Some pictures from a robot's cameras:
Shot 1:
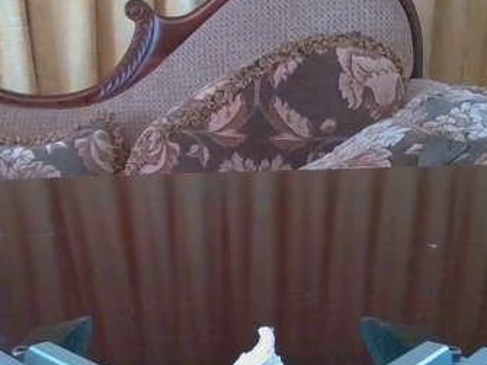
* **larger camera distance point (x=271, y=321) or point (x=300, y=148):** Point (x=300, y=148)
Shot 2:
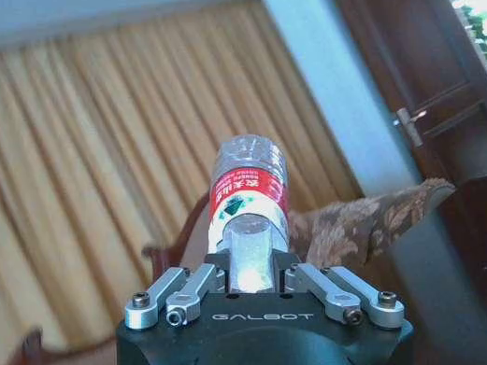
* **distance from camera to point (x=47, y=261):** 6.5 feet
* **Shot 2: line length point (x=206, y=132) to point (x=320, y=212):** 3.7 feet
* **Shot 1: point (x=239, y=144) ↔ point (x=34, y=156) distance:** 1.8 feet
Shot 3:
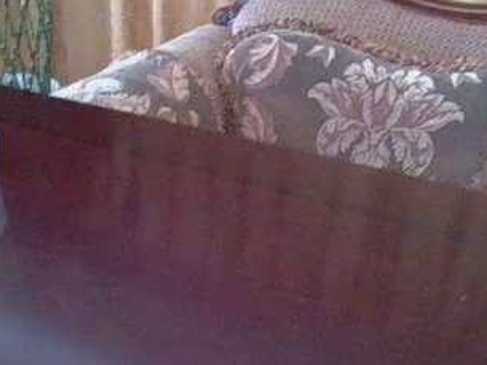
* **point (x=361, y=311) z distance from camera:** 1.1 feet
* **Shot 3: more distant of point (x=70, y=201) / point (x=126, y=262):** Point (x=70, y=201)
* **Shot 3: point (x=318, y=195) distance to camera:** 1.5 feet
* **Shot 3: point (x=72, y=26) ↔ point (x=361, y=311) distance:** 8.5 feet
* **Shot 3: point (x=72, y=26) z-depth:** 8.8 feet
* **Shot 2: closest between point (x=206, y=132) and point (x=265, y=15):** Point (x=206, y=132)
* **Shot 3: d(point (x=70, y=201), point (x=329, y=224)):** 0.6 feet
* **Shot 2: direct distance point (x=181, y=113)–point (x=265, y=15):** 4.1 feet
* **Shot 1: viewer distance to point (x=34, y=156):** 4.8 feet
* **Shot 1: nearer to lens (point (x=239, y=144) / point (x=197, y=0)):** Point (x=239, y=144)
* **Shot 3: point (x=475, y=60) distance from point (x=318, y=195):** 3.6 feet
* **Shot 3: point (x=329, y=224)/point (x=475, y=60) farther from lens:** Point (x=475, y=60)
